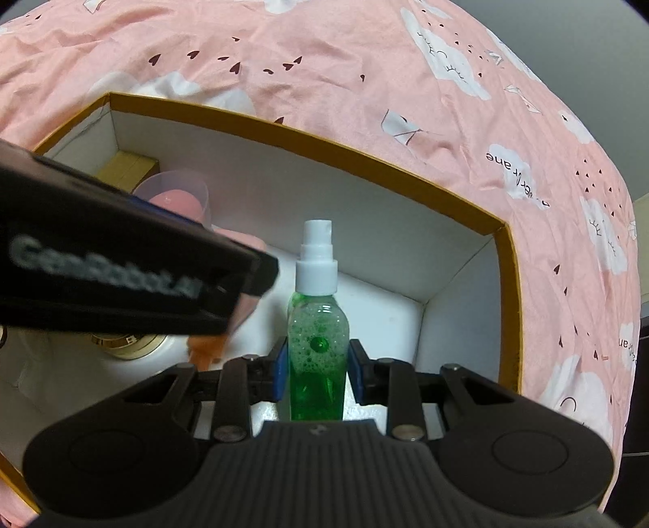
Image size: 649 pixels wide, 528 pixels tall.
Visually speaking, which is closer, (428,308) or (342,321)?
(342,321)

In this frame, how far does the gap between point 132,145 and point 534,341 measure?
14.51 inches

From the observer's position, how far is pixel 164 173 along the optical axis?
0.198 meters

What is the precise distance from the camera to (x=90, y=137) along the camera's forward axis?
16.0 centimetres

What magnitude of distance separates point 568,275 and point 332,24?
53.4 cm

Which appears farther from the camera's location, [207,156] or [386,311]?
[386,311]

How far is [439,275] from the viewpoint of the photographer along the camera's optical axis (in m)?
0.217

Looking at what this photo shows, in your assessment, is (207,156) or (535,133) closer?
(207,156)

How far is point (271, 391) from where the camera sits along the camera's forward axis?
95 millimetres

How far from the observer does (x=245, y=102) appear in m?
0.243

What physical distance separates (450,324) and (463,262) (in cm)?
4.5

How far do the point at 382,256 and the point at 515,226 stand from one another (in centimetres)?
24.4

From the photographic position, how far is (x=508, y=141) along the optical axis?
0.437 meters

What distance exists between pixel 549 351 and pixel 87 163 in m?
0.424

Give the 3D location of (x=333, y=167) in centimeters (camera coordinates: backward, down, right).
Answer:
(-17.3, -6.2, 0.8)

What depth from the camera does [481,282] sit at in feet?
0.572

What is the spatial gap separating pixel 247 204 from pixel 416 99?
12.02 inches

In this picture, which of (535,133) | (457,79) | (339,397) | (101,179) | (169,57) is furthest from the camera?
(535,133)

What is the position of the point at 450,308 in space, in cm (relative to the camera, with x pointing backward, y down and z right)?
(-20.6, 2.5, 9.4)

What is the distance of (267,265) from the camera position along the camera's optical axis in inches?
4.66

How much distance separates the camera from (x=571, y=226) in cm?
42.9

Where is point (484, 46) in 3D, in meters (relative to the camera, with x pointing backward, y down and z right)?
(-0.572, -0.629, 0.453)

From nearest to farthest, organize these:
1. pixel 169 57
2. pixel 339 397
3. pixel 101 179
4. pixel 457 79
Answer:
1. pixel 339 397
2. pixel 101 179
3. pixel 169 57
4. pixel 457 79
